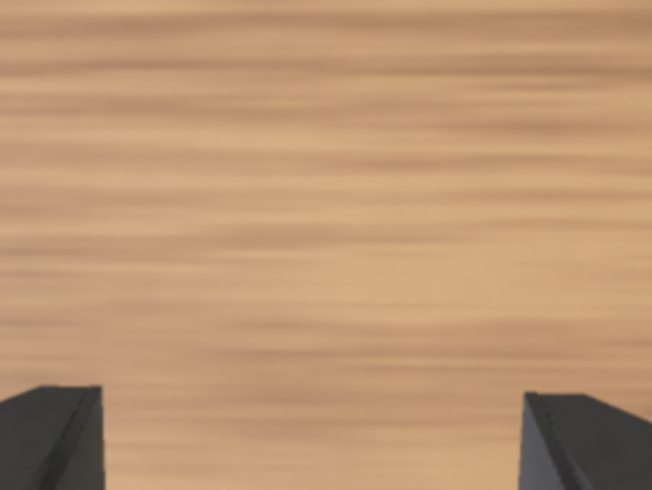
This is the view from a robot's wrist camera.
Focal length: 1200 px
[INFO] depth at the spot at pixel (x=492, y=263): 10.1 inches
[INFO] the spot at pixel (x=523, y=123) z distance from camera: 9.7 inches
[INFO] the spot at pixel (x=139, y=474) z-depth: 10.8 inches
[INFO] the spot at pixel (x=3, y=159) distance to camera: 10.0 inches
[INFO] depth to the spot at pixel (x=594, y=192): 9.8 inches
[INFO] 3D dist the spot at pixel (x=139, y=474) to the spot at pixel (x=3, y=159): 3.1 inches
